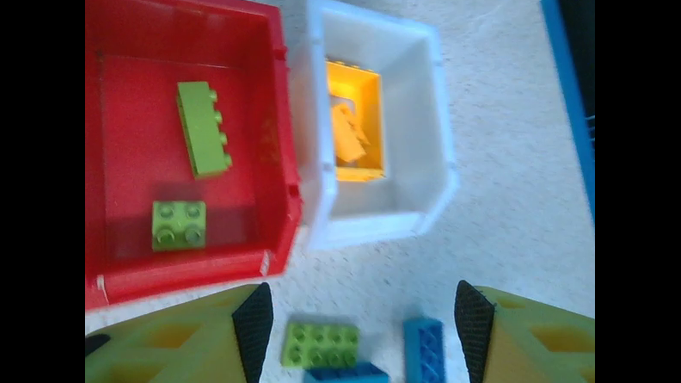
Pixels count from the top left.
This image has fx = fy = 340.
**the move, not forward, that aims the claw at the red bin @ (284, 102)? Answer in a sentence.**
Correction is 52 mm left and 19 mm up.

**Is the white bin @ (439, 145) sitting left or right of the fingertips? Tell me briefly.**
Should be right.

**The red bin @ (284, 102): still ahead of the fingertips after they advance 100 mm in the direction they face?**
yep

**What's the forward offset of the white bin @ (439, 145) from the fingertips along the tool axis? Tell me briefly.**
The white bin @ (439, 145): 195 mm.

